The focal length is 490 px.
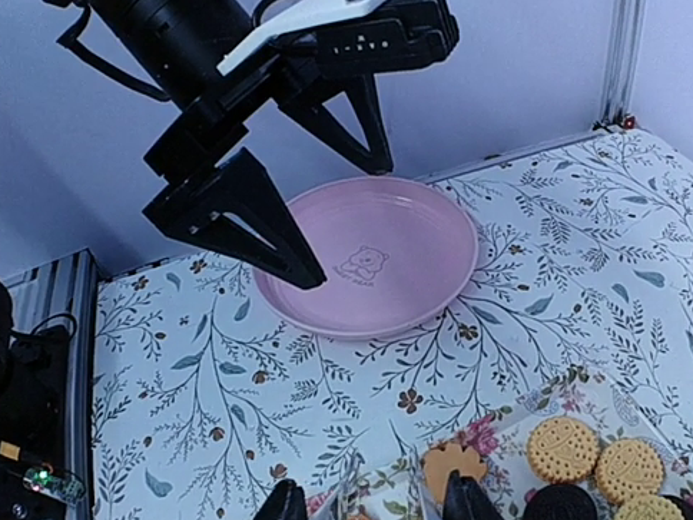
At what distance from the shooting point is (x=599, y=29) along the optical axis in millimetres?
534

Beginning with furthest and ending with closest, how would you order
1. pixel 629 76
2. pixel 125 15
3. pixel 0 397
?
pixel 629 76 → pixel 0 397 → pixel 125 15

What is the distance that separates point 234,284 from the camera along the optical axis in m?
0.44

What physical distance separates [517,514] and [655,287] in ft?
0.80

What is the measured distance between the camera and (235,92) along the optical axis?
0.19 meters

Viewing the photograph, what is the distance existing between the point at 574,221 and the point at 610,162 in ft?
0.43

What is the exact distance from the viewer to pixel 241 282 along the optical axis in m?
0.45

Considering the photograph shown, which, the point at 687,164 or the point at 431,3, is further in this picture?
the point at 687,164

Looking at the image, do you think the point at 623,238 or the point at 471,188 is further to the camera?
the point at 471,188

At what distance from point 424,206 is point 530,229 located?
106 millimetres

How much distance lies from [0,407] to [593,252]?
1.694 feet

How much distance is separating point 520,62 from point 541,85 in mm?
53

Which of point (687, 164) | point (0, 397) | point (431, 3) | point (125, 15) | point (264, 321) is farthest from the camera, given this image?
point (687, 164)

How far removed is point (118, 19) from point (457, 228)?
0.33m

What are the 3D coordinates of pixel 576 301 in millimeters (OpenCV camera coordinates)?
(192, 36, 377)

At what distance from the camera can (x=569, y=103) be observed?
600mm

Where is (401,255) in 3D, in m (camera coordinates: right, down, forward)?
(0.049, -0.004, 0.435)

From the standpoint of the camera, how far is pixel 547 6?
0.50m

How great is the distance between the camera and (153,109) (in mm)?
447

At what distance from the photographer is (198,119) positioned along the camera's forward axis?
7.33 inches

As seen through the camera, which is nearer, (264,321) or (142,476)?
(142,476)

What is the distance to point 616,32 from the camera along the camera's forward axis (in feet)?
1.76

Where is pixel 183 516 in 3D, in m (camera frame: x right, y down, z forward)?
(-0.111, 0.173, 0.288)
